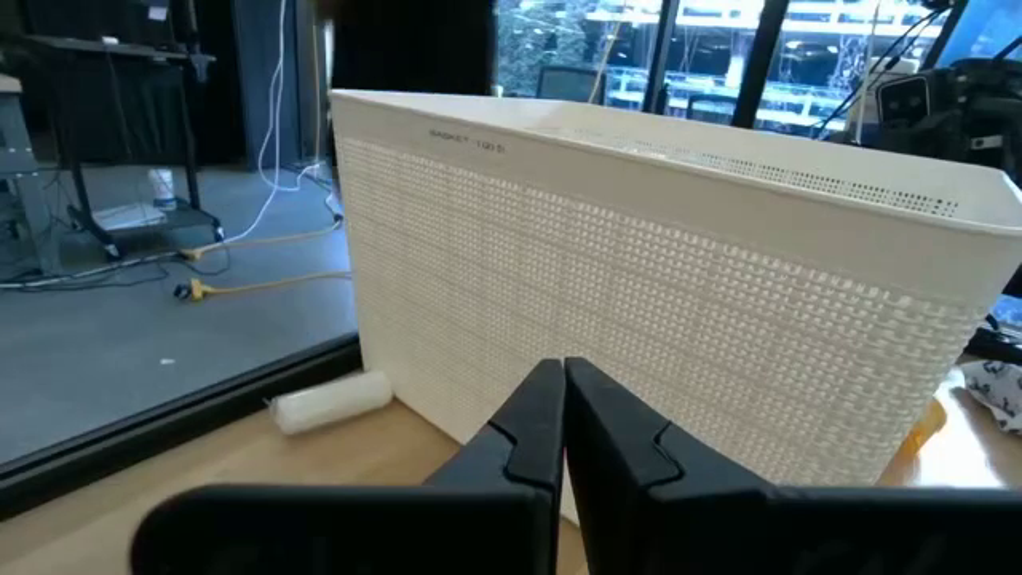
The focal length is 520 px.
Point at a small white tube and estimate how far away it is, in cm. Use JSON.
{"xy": [331, 401], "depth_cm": 34.9}
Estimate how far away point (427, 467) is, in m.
0.326
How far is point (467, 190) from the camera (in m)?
0.251
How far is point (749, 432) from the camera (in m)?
0.201
